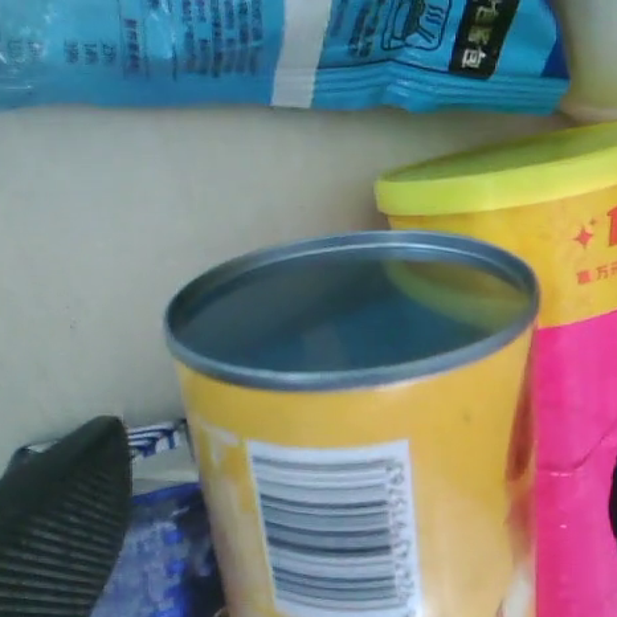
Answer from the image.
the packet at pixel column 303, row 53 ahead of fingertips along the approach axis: 2.4 in
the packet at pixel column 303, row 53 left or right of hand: left
